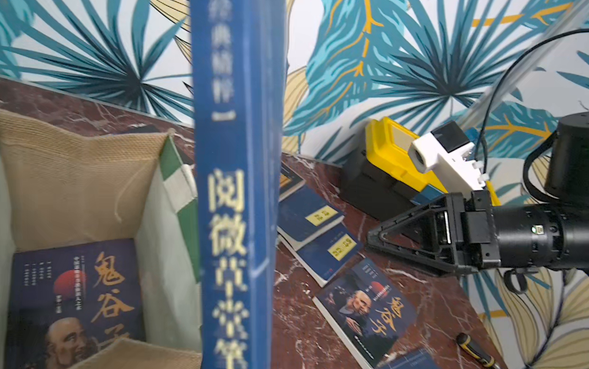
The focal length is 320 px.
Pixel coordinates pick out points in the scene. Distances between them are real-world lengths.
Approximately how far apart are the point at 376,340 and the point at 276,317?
0.202 meters

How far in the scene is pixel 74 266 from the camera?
361mm

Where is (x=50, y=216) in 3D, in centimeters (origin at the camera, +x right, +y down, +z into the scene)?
(-28.7, 3.4, 32.6)

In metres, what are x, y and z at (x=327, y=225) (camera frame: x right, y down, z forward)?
(0.067, 0.086, 0.722)

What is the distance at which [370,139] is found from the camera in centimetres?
84.3

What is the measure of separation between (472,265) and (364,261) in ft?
1.406

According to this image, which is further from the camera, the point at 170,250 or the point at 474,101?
the point at 474,101

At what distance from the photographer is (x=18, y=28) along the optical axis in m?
0.545

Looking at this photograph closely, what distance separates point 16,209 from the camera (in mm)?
304

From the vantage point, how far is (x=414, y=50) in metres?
0.863

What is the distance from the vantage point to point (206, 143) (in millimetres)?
44

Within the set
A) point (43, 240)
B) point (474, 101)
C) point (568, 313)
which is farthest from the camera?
point (474, 101)

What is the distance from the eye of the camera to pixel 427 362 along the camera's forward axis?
2.129ft

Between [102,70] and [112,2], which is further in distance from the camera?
[102,70]

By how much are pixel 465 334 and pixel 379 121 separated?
20.06 inches

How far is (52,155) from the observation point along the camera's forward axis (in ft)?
0.904

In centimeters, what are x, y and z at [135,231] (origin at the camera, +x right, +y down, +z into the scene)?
(-21.9, 6.0, 40.2)

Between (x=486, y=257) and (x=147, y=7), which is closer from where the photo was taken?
(x=486, y=257)

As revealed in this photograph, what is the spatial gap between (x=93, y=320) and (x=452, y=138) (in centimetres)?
44.6

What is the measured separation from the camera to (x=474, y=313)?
860 mm

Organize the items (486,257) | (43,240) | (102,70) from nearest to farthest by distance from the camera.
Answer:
(486,257) → (43,240) → (102,70)

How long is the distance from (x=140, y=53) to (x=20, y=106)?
0.253 metres

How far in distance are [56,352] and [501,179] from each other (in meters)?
1.043
